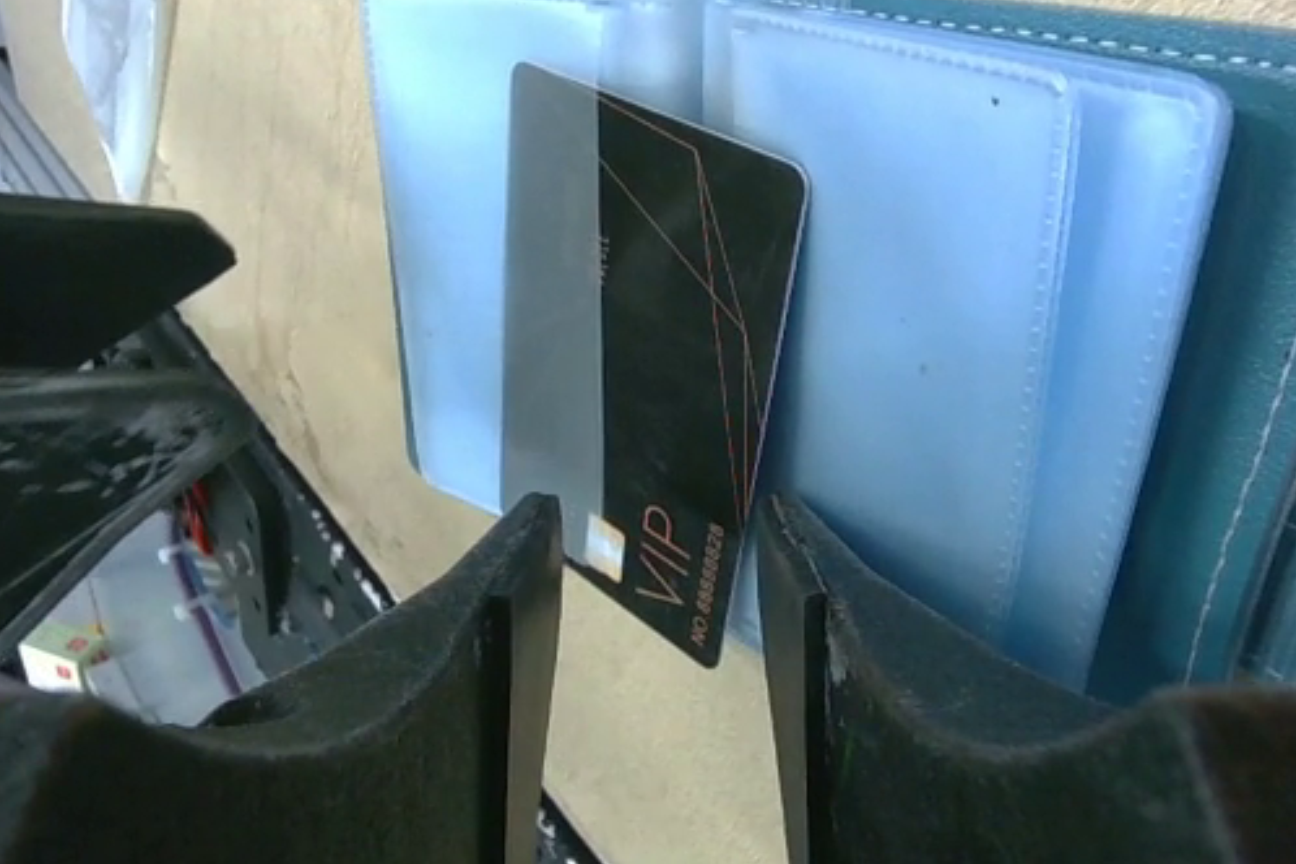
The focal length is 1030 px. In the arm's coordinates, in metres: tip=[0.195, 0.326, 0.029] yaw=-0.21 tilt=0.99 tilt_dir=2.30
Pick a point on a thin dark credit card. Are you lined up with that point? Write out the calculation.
Thin dark credit card: at (654, 232)
Where the gripper would land if it went straight down: (690, 501)
Offset right in the picture: about -0.004 m
Offset up in the picture: about 0.040 m
Picture right, in the arm's axes = (cos(yaw), sin(yaw)) = (cos(-0.21), sin(-0.21)) = (0.978, -0.208)
Picture up, in the arm's axes = (-sin(yaw), cos(yaw)) = (0.208, 0.978)
Move = offset right * picture right + offset up * picture up = -0.004 * (0.978, -0.208) + 0.040 * (0.208, 0.978) = (0.004, 0.040) m
New position = tip + move = (0.195, 0.326) + (0.004, 0.040) = (0.199, 0.366) m
Length of the move = sqrt(0.004^2 + 0.040^2) = 0.040 m
Lined up (within 0.02 m)? 0.040 >= 0.02, so no
